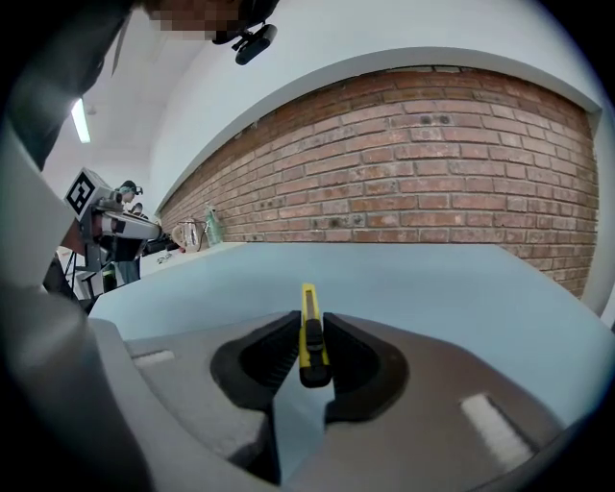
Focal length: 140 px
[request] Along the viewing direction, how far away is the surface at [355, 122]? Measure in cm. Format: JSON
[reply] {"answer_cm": 44}
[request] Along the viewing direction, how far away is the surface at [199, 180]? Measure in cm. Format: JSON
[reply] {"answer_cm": 104}
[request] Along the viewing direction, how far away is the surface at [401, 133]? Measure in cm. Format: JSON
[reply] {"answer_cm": 38}
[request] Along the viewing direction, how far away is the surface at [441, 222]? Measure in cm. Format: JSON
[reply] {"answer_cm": 39}
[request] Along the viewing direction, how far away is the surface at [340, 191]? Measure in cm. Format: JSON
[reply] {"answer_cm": 53}
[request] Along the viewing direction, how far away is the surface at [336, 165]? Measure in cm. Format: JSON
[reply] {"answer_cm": 51}
